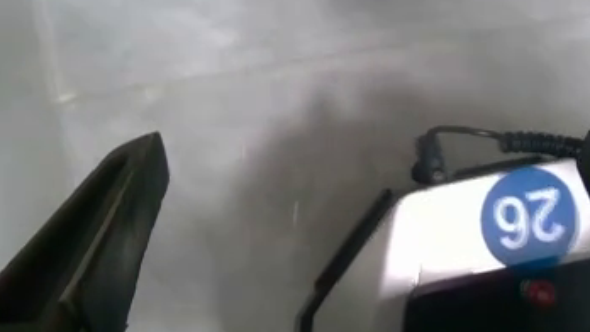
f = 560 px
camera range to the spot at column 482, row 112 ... 75.4 cm
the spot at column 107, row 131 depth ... 73.9 cm
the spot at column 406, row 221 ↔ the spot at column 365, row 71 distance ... 30.9 cm
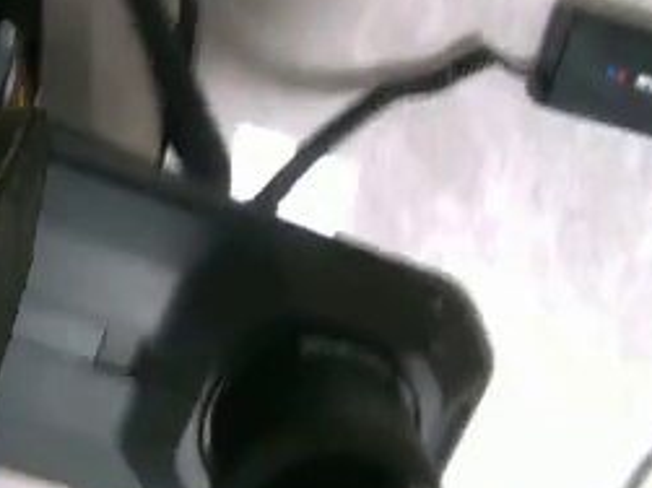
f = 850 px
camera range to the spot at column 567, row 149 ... 83.9 cm
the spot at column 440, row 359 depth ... 36.6 cm
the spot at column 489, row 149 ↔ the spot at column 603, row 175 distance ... 12.2 cm
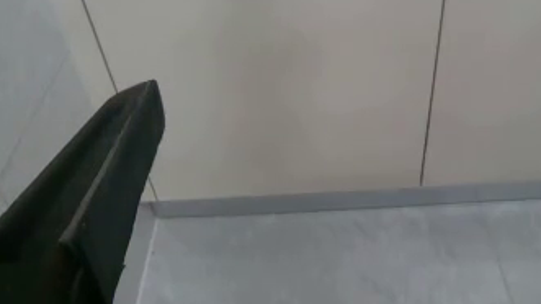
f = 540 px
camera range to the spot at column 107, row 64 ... 64.7 cm
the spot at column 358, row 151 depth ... 74.1 cm
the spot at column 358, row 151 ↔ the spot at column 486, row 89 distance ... 19.1 cm
